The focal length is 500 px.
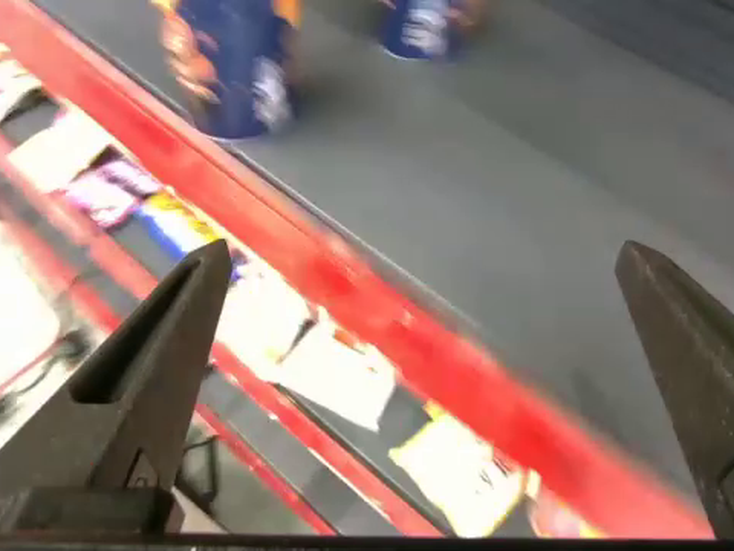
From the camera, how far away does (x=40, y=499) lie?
0.201 ft

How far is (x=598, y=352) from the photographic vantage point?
0.24m

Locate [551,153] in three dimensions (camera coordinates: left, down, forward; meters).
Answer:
(-0.116, -0.077, 0.312)

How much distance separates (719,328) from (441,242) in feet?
0.59

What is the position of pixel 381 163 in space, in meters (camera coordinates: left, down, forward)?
(-0.008, -0.065, 0.291)

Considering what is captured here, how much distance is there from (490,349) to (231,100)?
179mm

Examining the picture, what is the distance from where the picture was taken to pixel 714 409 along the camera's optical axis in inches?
3.21

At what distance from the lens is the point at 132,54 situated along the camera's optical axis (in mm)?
332

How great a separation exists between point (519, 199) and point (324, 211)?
0.370ft

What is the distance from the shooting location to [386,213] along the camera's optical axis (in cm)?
27.1

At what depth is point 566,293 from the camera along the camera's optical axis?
0.26m

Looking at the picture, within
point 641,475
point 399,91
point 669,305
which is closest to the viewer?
point 669,305

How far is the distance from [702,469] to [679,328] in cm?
2.5

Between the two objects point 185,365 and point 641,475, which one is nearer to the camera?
point 185,365

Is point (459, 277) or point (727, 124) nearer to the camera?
point (459, 277)

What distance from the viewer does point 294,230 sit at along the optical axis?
10.58 inches

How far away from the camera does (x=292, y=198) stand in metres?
0.28
